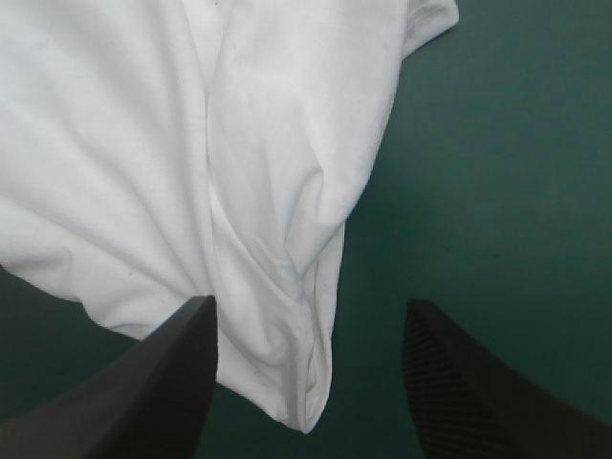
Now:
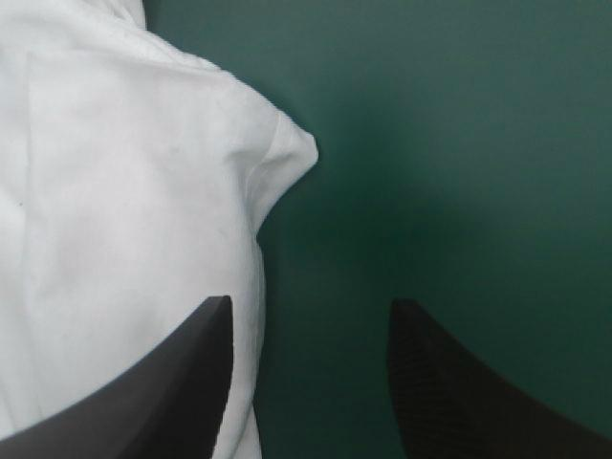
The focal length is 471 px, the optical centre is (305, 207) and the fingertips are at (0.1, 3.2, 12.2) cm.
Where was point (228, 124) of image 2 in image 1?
out of view
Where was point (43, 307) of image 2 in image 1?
[237, 69]
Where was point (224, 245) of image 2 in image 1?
[383, 58]
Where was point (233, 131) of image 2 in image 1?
out of view
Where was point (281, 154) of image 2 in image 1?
[438, 5]
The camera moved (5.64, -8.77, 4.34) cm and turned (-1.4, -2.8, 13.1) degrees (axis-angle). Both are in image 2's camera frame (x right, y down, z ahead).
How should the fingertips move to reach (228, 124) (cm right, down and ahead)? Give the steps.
In image 1: out of view, so can't triangulate
Depth by eye ~ 15.7 cm
Right of the camera = (x - centre x) * depth / focal length = (228 - 305) * 15.7 / 471 = -2.6 cm
Down from the camera = (y - centre y) * depth / focal length = (124 - 207) * 15.7 / 471 = -2.8 cm
Offset = (right, down, depth) - fingertips = (-2.6, -2.8, 15.7) - (0.1, 3.2, 12.2) = (-2.7, -6.0, 3.5) cm
Between the fingers? no
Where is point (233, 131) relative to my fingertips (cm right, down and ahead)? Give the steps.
In image 1: out of view, so can't triangulate
Depth by eye ~ 15.7 cm
Right of the camera = (x - centre x) * depth / focal length = (233 - 305) * 15.7 / 471 = -2.4 cm
Down from the camera = (y - centre y) * depth / focal length = (131 - 207) * 15.7 / 471 = -2.5 cm
Offset = (right, down, depth) - fingertips = (-2.4, -2.5, 15.7) - (0.1, 3.2, 12.2) = (-2.5, -5.7, 3.5) cm
Between the fingers? no
